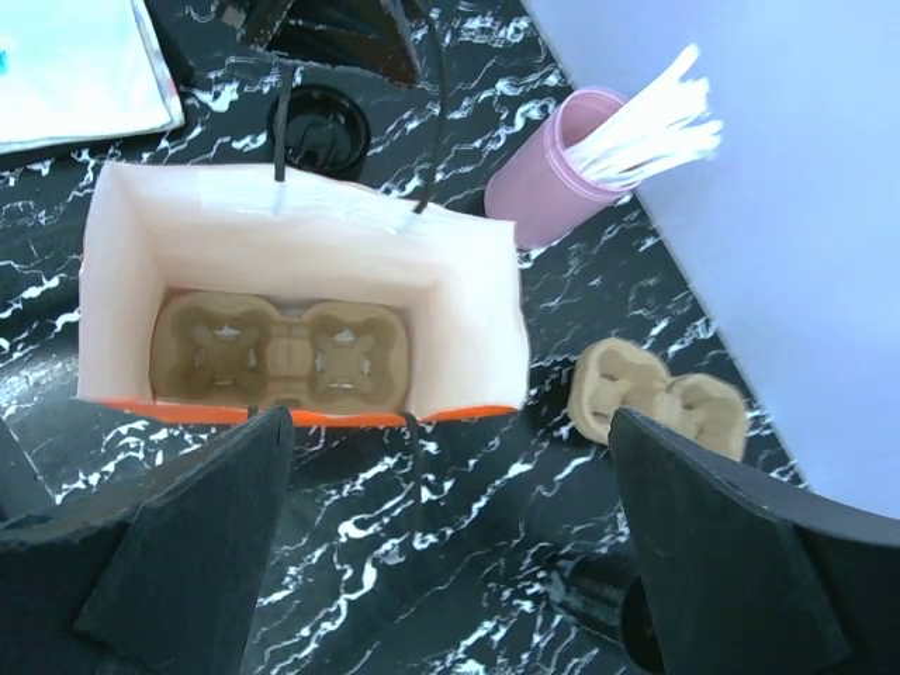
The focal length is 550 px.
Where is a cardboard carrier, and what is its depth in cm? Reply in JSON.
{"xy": [239, 288], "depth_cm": 46.0}
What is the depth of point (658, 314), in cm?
69.3
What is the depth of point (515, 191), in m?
0.569
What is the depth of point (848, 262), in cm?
55.1
